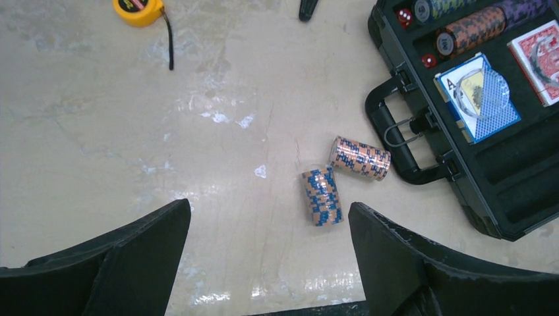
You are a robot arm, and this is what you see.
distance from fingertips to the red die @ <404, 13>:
33.7 centimeters
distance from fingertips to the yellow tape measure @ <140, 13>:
36.2 centimeters
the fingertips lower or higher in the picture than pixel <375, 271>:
higher
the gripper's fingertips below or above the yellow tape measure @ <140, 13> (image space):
below
